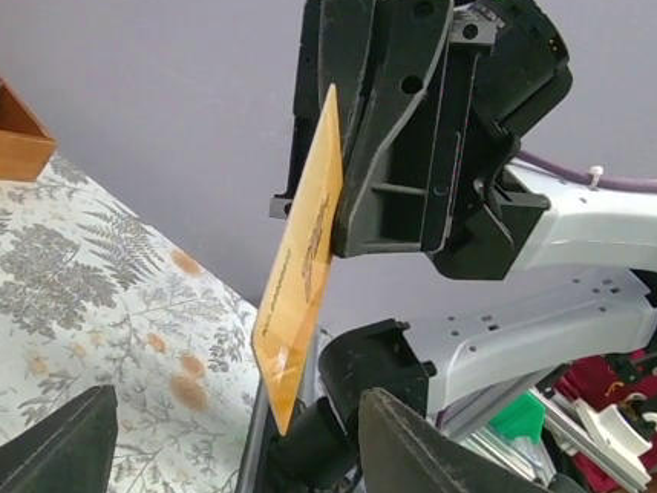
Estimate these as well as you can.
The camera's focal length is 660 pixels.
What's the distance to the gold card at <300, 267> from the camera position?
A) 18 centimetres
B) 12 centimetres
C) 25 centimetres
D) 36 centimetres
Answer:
A
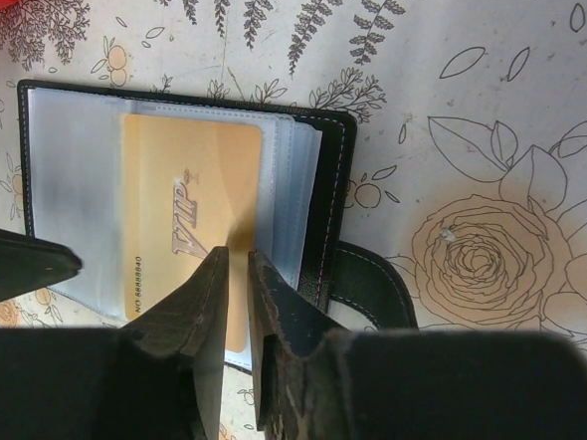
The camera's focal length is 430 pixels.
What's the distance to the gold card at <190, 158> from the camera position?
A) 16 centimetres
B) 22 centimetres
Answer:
A
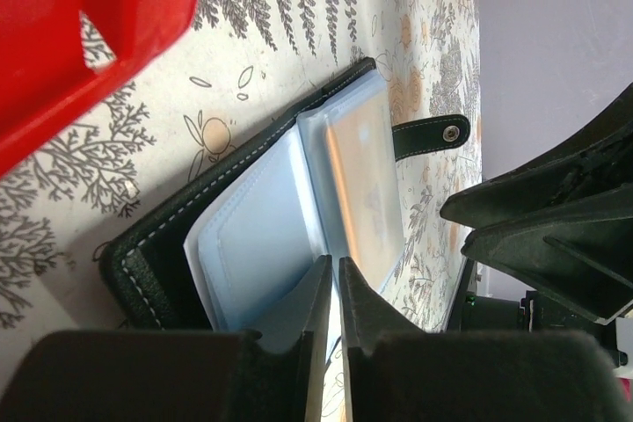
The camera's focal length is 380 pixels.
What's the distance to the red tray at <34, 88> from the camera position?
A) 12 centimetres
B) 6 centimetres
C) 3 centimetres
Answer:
B
